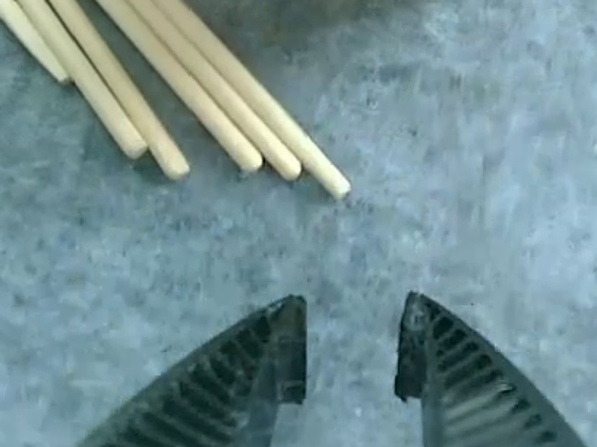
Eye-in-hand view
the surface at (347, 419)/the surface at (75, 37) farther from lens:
the surface at (75, 37)
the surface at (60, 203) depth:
15.9cm
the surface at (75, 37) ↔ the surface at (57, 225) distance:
4.9cm
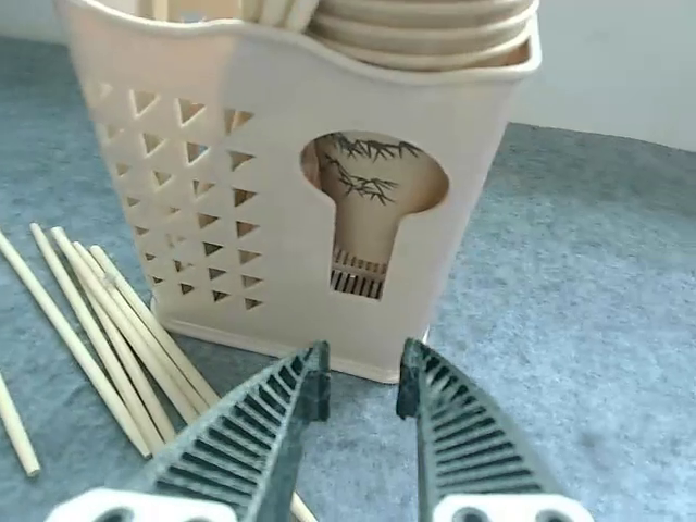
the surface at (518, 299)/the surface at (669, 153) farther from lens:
the surface at (669, 153)
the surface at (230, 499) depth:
7.9cm
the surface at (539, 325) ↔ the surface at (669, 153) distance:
26.4cm
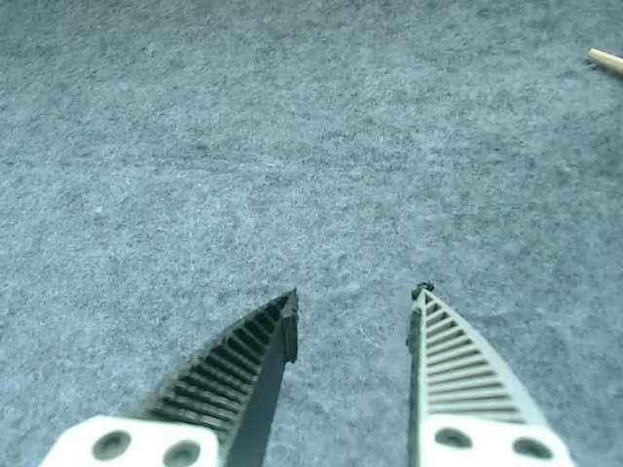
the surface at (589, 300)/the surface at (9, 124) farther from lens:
the surface at (9, 124)
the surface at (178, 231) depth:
20.3cm
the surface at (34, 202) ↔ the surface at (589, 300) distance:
25.5cm
